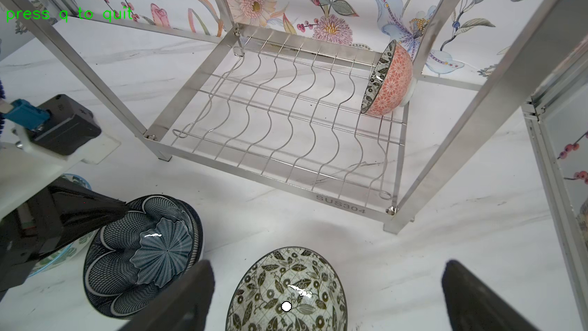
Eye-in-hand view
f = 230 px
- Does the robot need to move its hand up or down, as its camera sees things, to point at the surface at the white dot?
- down
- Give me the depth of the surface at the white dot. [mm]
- approx. 268mm
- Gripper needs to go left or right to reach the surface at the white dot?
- left
